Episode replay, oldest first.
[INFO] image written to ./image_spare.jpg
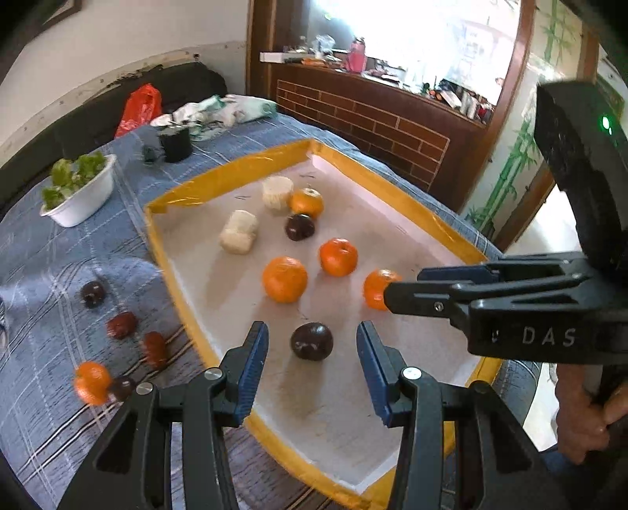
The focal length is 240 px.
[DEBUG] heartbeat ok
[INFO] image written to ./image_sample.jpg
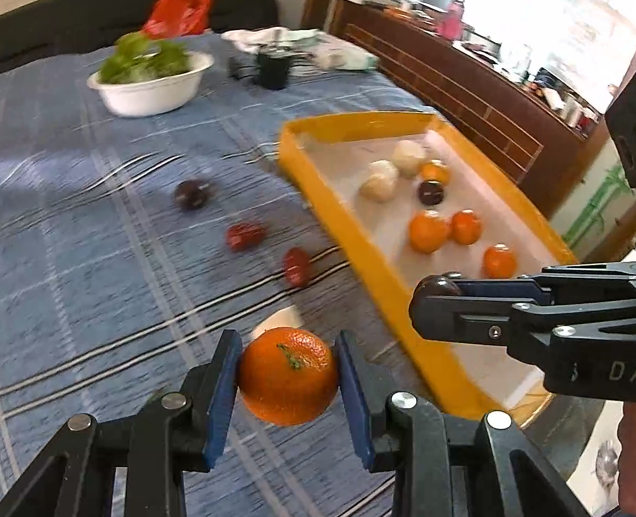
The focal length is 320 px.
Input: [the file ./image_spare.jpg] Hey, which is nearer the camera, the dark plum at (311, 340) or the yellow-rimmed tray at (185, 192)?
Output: The dark plum.
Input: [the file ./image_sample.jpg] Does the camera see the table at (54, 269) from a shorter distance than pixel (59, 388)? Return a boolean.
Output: False
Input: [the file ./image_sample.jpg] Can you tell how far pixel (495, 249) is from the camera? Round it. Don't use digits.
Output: Twenty-seven centimetres.
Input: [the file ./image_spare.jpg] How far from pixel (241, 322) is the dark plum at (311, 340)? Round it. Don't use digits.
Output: Six centimetres.
